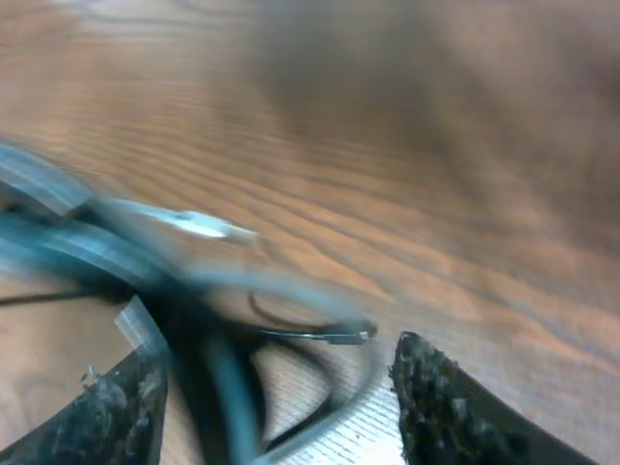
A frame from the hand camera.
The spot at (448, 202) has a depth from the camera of 24.6 centimetres.
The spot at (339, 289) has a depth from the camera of 26.7 centimetres.
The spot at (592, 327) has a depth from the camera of 20.0 centimetres.
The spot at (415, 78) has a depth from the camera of 27.5 centimetres.
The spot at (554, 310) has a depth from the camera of 20.9 centimetres.
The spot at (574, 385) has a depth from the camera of 19.9 centimetres.
